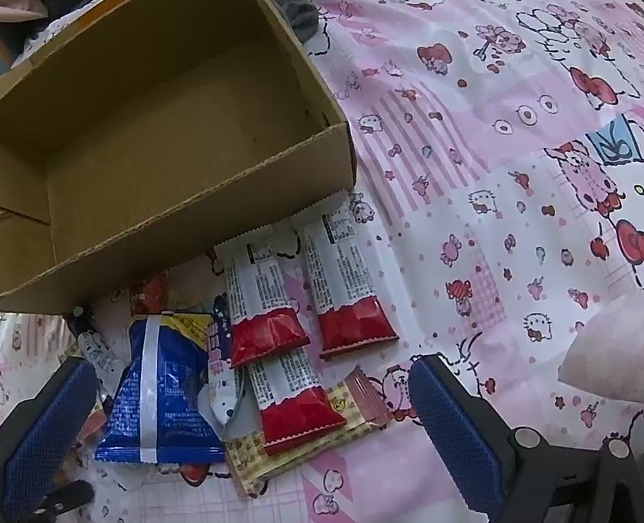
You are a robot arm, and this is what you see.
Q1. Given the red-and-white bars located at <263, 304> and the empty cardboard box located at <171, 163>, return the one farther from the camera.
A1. the empty cardboard box

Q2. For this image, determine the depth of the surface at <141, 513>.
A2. 19.2 centimeters

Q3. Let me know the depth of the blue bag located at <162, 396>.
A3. 19.0 centimeters

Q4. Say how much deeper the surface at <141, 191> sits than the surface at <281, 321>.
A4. 8.5 centimeters

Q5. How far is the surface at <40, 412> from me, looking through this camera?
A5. 6.6 centimeters

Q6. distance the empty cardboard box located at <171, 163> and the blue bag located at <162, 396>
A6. 19.1 centimeters

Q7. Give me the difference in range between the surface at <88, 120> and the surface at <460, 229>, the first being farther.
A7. 7.6 centimeters

